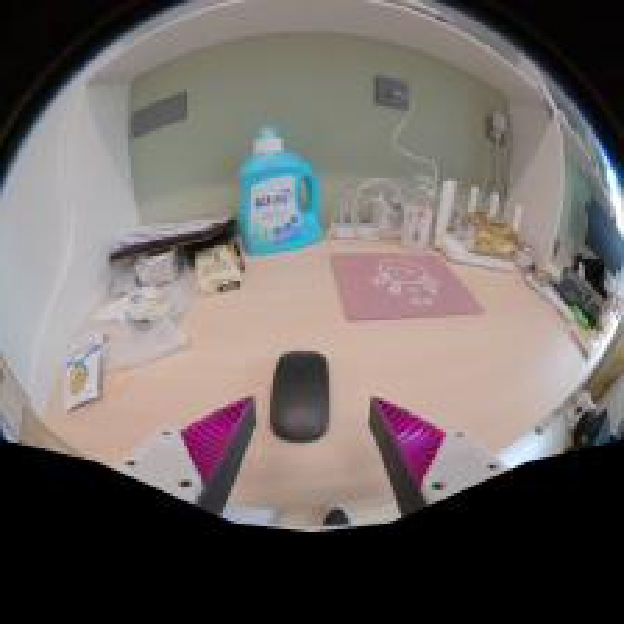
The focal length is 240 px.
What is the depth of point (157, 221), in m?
0.553
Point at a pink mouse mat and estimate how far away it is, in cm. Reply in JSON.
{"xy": [408, 285], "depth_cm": 41.4}
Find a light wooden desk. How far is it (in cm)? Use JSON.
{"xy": [419, 363], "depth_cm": 28.1}
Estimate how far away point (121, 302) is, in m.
0.370
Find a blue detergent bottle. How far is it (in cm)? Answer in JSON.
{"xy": [274, 196], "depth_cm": 44.1}
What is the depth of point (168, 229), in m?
0.506
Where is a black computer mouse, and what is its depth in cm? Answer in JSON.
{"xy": [299, 394], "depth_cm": 22.5}
